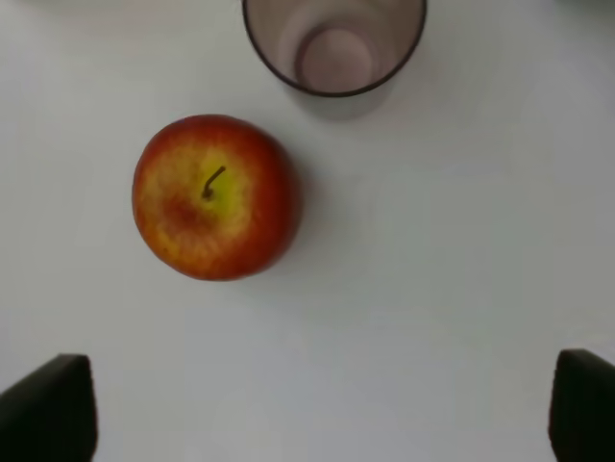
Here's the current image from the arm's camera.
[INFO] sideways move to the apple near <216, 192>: Left by 4.4 centimetres
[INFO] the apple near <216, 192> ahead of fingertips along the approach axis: 14.3 centimetres
